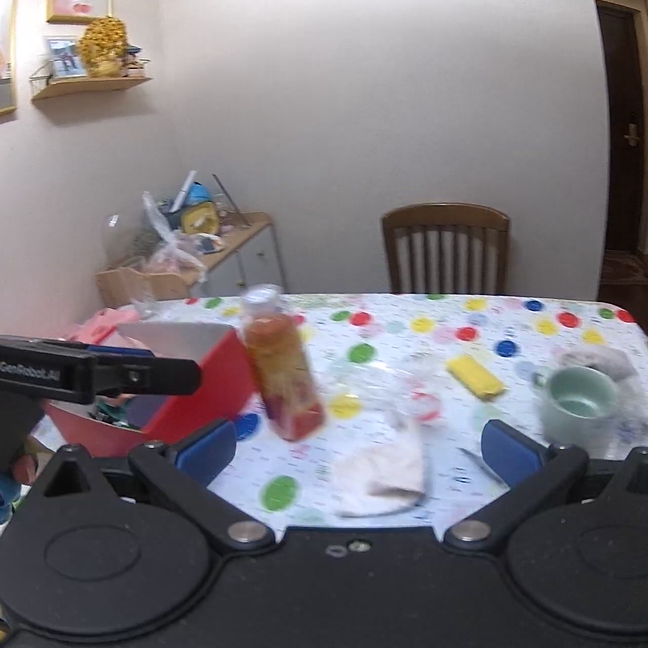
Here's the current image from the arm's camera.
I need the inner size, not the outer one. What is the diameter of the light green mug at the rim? about 0.081 m
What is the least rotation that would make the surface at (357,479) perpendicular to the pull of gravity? about 5 deg
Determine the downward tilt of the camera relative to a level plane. about 29 deg
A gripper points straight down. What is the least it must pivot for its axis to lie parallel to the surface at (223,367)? about 2 deg
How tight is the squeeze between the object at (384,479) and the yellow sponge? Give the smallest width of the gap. about 0.096 m
